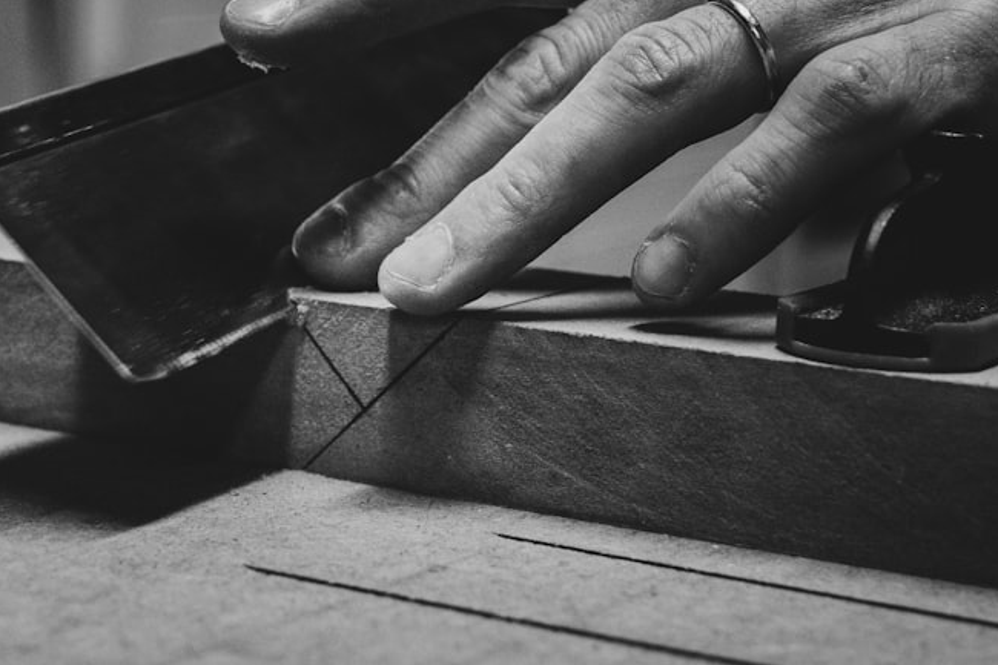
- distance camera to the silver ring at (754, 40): 45 cm
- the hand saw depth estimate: 46 cm
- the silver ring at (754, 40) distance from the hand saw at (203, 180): 10 cm
